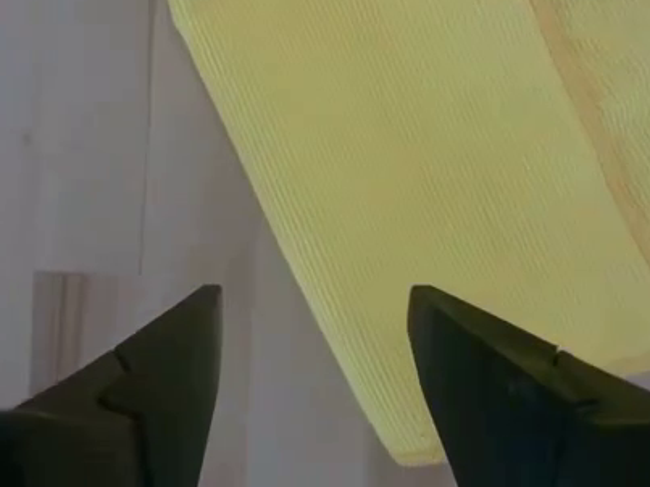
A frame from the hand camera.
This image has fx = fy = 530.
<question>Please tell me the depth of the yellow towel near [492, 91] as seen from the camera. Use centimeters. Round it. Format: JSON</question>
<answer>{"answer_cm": 18}</answer>
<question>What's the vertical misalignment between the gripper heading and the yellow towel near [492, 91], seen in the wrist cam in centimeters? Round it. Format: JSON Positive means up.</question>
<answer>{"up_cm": 3}</answer>
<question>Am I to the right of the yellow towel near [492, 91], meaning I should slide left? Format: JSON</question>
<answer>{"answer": false}</answer>
